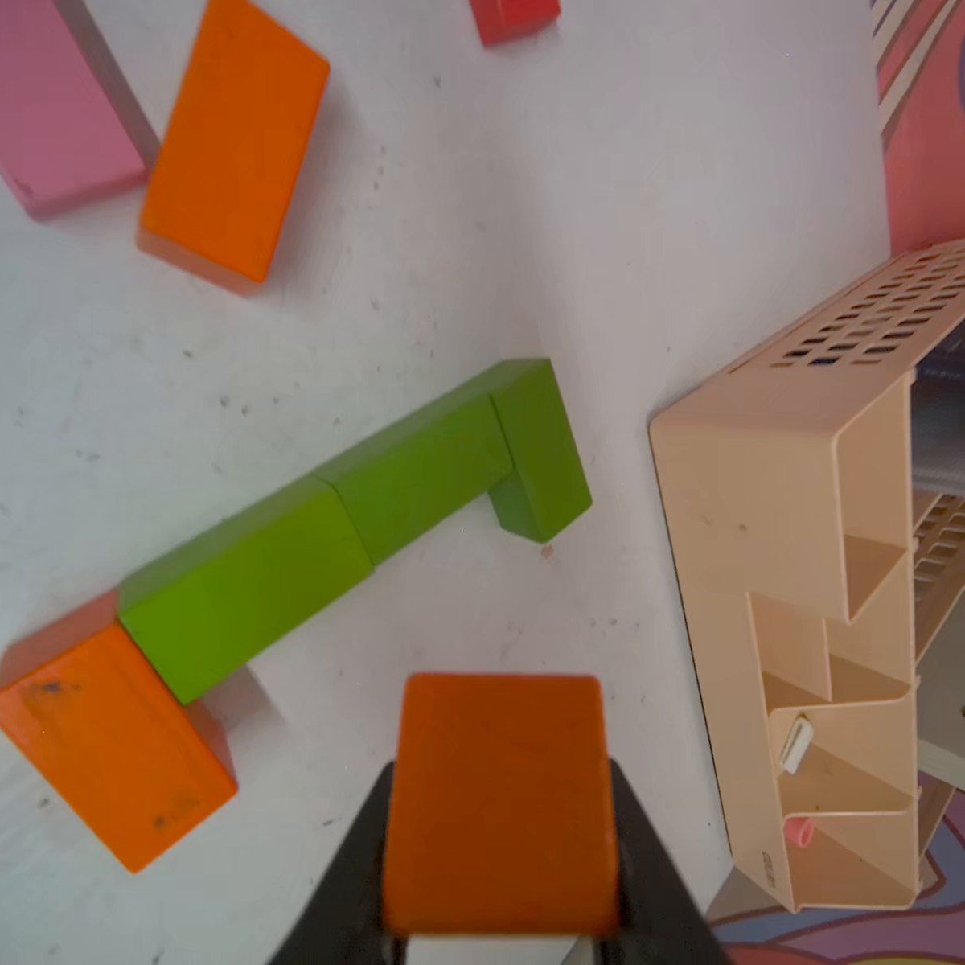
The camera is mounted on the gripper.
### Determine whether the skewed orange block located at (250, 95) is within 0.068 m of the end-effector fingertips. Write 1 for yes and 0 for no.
0

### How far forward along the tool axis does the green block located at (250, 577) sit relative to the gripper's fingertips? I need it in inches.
2.3 in

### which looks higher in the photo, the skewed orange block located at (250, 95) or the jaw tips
the skewed orange block located at (250, 95)

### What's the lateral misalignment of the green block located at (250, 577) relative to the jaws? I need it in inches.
left: 2.9 in

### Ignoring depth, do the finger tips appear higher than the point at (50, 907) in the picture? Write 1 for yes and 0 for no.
1

